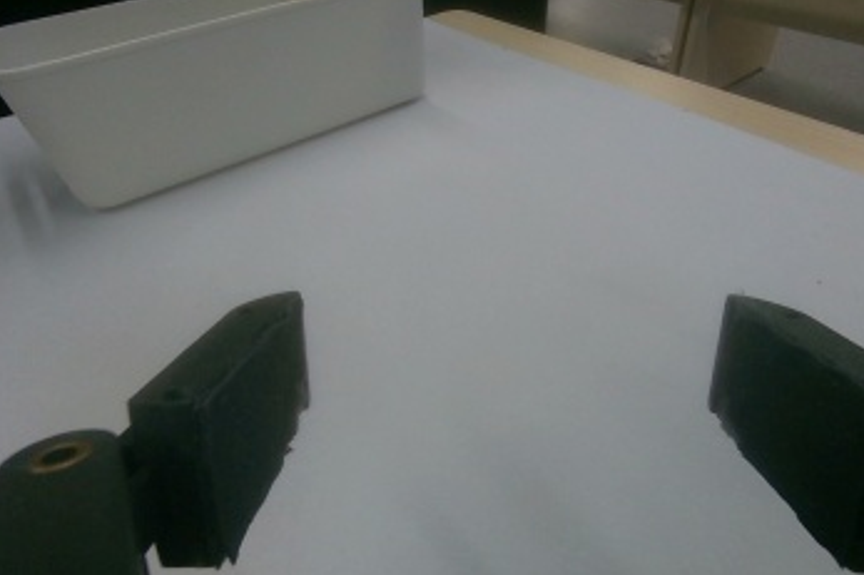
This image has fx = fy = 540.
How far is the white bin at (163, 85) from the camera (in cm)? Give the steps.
Physical size: about 25.8 cm
Opposite edges: (22, 123), (420, 40)
Size in the image = sqrt((420 - 22)^2 + (123 - 40)^2) = 407 px
Depth = focal length * physical size / size in the image = 540 * 25.8 / 407 = 34.2 cm
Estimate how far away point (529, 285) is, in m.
0.278
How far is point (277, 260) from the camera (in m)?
0.304
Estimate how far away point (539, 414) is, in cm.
22.2
